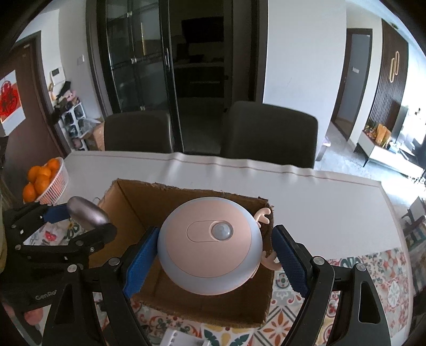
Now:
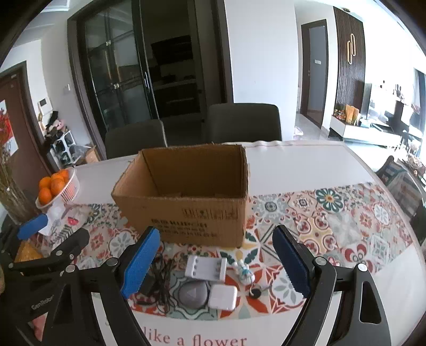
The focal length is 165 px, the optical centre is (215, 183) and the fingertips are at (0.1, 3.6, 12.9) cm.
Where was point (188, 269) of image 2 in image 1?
[164, 341]
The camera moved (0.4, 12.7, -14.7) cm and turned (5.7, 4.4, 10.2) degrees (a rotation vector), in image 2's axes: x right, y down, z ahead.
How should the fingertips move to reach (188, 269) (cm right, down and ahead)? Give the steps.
In image 1: (164, 341)
Lens distortion: too large to triangulate
Depth by eye ≈ 27.5 cm
Right of the camera ≈ -5.1 cm
Down from the camera ≈ 16.1 cm
From the fingertips = (right, down, depth) - fingertips = (-5.1, 16.1, 27.5) - (0.1, 3.6, 12.9) = (-5.2, 12.5, 14.6) cm
Would the fingertips close on that exact spot? no
